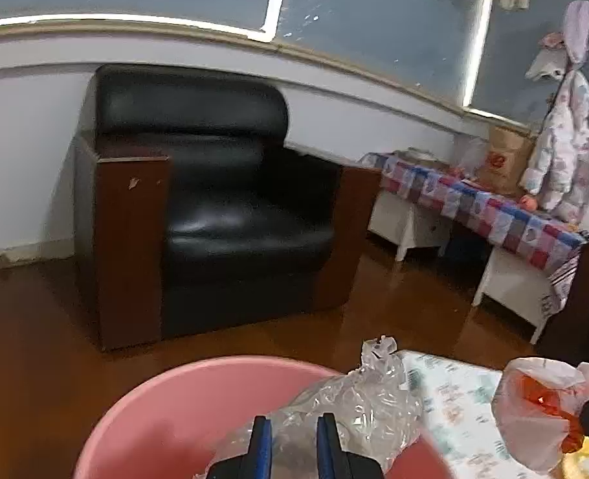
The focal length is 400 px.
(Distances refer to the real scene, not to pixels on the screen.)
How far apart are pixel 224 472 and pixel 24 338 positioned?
1222 mm

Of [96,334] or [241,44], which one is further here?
[241,44]

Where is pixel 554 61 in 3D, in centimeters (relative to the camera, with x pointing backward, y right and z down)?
(-170.5, 138.5, -107.0)

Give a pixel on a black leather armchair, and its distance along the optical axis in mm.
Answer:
(221, 199), 1336 mm

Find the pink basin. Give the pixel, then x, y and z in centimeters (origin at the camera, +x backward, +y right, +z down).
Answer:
(144, 426), at (-22.2, -9.8, 11.6)

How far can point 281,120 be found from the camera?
165.7cm

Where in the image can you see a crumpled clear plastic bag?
(357, 407)

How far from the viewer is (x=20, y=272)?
1.342m

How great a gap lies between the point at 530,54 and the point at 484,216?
137.0 centimetres

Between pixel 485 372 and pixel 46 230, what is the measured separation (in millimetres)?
1667

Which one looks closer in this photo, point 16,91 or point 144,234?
point 144,234

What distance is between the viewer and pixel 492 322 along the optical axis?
167.6 centimetres

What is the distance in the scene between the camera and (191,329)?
1139mm

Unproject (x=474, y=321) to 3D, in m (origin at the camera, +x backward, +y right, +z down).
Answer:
(-1.642, 0.814, 0.340)

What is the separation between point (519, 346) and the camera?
1.504 metres

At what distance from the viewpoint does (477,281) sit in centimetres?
213.8

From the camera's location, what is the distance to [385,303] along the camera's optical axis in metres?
1.638

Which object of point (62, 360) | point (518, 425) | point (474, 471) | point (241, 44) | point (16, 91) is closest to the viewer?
point (518, 425)

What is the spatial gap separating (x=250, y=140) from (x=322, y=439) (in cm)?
156.6

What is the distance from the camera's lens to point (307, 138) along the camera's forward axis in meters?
2.008
